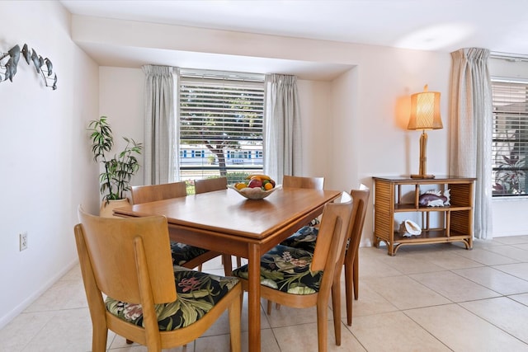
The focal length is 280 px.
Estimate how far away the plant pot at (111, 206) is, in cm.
300.8
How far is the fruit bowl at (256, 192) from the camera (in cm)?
178.3
